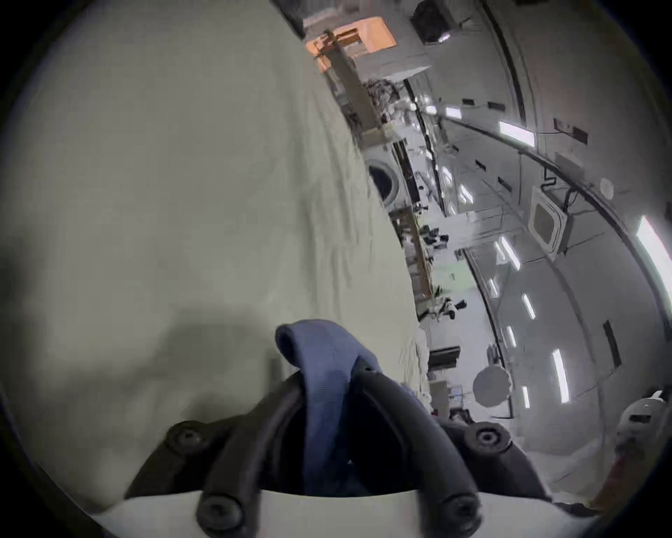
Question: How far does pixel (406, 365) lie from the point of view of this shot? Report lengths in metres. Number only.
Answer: 0.64

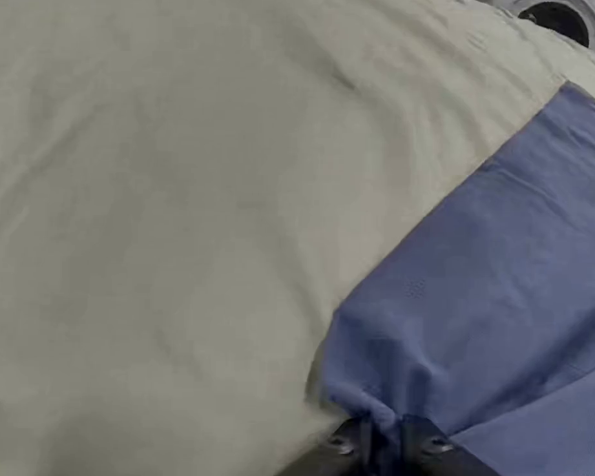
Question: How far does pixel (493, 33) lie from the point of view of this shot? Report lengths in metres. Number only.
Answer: 0.44

